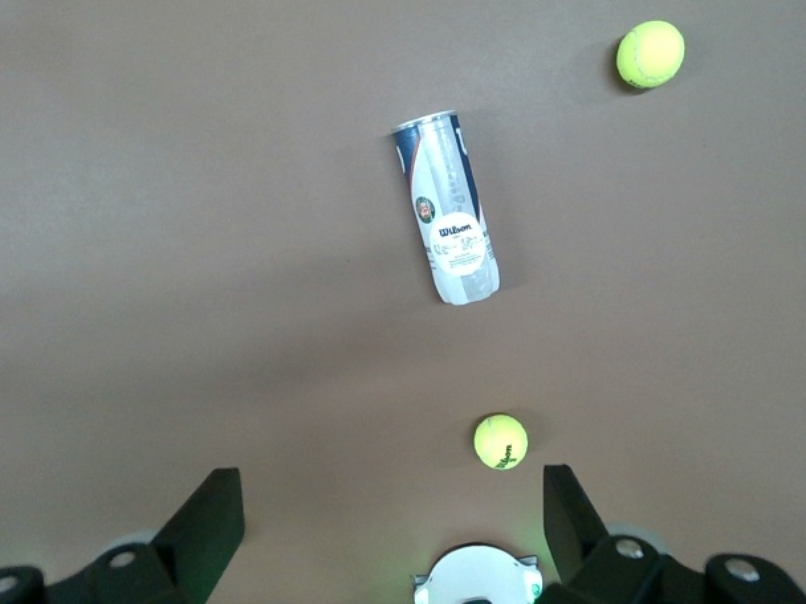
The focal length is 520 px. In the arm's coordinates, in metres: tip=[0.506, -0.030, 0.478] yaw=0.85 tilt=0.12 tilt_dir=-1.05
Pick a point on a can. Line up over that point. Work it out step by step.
Can: at (431, 146)
Spot straight below the gripper: (428, 253)
Offset right in the image ≈ 0.004 m
Offset up in the image ≈ 0.117 m
Image right, in the arm's axes = (cos(yaw), sin(yaw)) = (cos(0.85), sin(0.85)) = (0.660, 0.751)
Image up, in the arm's axes = (-sin(yaw), cos(yaw)) = (-0.751, 0.660)
Move = offset right × image right + offset up × image up = 0.004 × (0.660, 0.751) + 0.117 × (-0.751, 0.660) = (-0.085, 0.080) m
Target = tip + move = (0.506, -0.030) + (-0.085, 0.080) = (0.421, 0.050) m
Distance to move = √((-0.085)² + 0.080²) = 0.117 m
Already lined up (within 0.02 m)? 0.117 ≥ 0.02, so no
